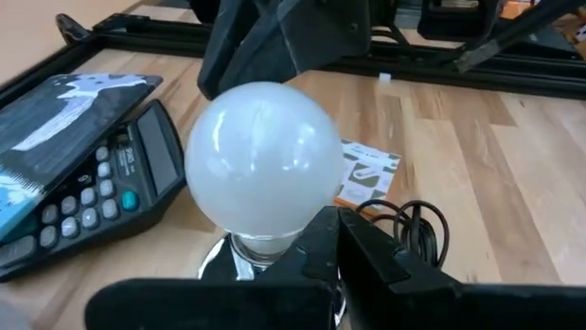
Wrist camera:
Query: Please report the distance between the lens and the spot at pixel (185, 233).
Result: 23.8 cm
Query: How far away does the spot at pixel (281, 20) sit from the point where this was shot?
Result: 12.2 cm
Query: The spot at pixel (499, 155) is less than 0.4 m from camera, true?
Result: yep
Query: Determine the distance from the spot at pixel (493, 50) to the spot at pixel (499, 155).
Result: 14.1 cm
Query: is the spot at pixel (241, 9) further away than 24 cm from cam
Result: nope
